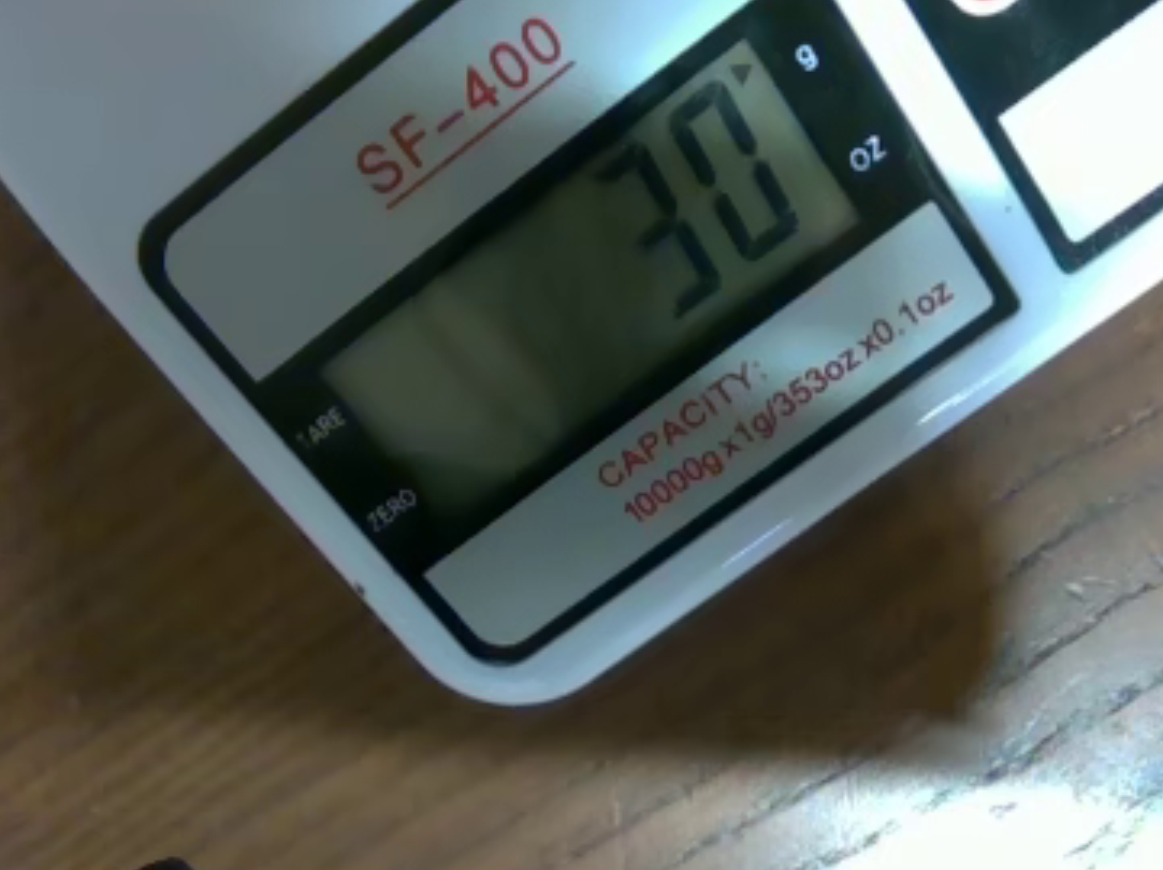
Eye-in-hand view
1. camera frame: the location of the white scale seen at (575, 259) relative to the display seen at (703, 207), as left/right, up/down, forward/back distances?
0.013 metres to the left, 0.005 metres down, 0.000 metres forward
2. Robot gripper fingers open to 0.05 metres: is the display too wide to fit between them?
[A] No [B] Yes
A
